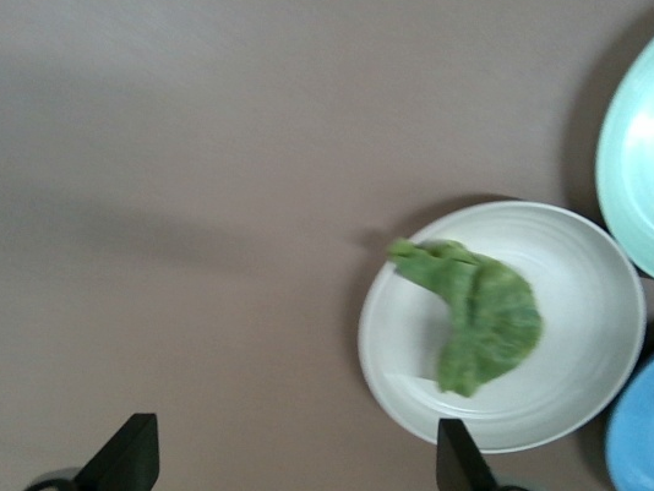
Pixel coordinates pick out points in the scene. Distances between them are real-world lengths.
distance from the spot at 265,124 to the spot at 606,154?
Roughly 22.1 cm.
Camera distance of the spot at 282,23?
That's 30.1 cm.
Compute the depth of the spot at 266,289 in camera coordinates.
35.1 cm, roughly.
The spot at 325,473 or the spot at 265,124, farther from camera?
The spot at 325,473 is further away.
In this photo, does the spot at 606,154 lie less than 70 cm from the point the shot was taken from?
yes
